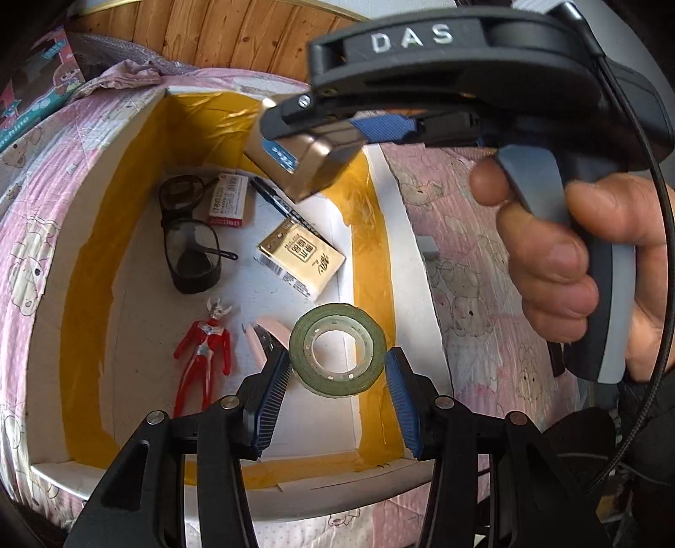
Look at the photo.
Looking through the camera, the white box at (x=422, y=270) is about 0.158 m away.
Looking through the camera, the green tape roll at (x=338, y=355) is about 0.243 m away.
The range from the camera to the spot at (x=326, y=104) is 0.083 m.
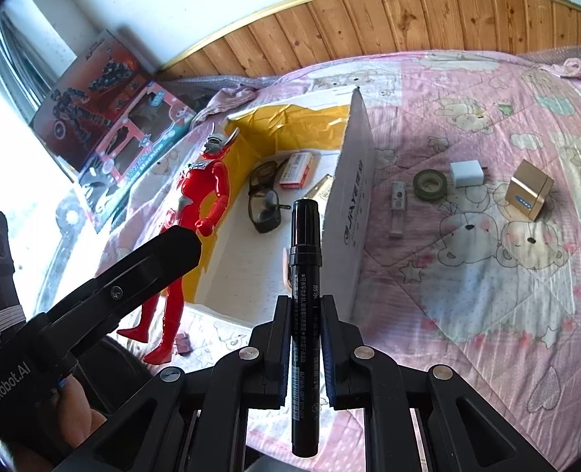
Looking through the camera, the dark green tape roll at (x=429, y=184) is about 0.302 m away.
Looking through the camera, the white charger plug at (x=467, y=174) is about 0.267 m away.
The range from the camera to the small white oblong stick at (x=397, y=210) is 0.303 m.
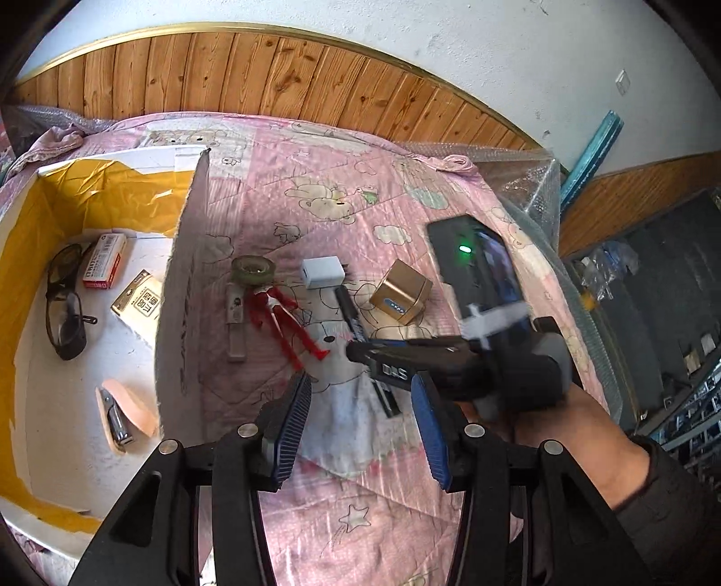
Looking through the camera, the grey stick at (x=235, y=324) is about 0.246 m away.
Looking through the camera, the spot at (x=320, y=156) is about 0.476 m away.
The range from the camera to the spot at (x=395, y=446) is 0.240 m.
